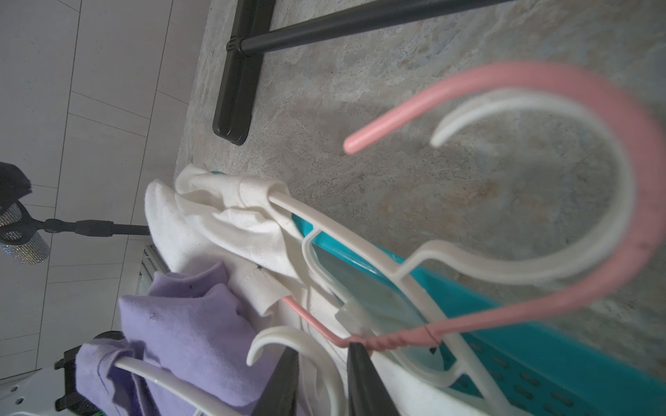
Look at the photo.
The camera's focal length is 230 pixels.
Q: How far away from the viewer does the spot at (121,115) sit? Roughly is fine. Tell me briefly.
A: Looks like 487 mm.
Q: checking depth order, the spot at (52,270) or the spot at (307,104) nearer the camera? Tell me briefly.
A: The spot at (307,104) is the nearer one.
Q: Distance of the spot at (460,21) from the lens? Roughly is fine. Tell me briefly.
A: The camera is 186 mm from the spot at (460,21).
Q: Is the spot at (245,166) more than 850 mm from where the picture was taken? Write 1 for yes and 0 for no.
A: 0
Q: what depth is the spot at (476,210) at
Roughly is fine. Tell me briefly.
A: 173 mm, roughly.
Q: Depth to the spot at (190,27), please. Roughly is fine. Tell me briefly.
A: 513 mm, roughly.
